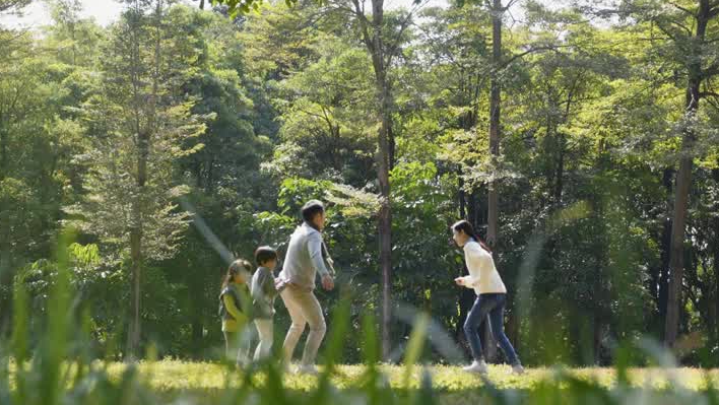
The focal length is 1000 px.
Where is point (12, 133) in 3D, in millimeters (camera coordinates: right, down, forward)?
(-12849, -2584, 37673)

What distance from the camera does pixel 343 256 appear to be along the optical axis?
105ft

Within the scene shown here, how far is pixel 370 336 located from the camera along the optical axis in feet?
5.08

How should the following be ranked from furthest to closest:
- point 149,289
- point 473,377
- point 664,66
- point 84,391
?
point 149,289, point 664,66, point 473,377, point 84,391

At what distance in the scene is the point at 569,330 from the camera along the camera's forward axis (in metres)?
33.5

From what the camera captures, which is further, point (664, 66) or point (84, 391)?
point (664, 66)

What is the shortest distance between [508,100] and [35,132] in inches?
717

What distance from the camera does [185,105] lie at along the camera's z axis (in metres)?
32.5

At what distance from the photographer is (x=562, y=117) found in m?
28.8

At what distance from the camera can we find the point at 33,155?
38.4 meters

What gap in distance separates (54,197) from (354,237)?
12.0 m

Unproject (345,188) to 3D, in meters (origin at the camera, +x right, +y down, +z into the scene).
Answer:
(-0.36, -0.39, 27.18)

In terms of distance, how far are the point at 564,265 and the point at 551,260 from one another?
69 cm

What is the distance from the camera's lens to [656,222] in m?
32.1

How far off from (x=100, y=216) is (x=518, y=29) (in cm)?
1417

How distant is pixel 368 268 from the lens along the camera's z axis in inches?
1247

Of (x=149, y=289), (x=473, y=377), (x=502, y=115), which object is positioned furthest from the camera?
(x=149, y=289)

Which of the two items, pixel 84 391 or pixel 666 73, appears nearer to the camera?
pixel 84 391

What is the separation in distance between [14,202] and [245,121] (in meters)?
10.2

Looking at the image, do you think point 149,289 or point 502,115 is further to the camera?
point 149,289

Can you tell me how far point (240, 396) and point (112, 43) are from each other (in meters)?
32.4

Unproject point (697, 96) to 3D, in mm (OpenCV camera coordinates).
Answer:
(8331, -2599, 24329)

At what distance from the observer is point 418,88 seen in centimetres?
2714
